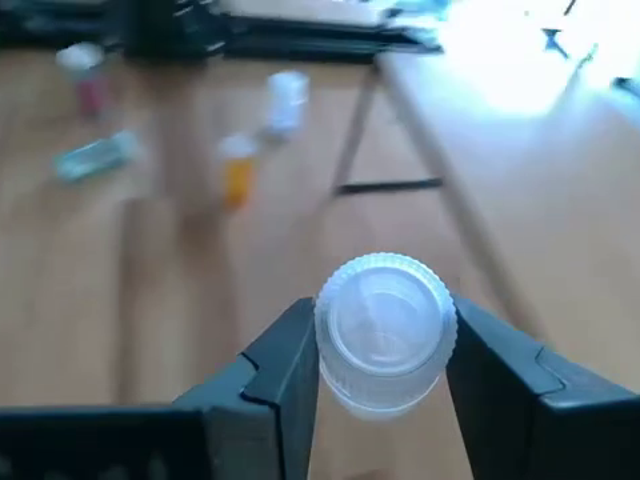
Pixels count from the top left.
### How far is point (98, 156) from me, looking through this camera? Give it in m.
0.382m

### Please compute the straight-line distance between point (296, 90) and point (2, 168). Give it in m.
0.264m

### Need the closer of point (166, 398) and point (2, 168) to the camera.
point (166, 398)

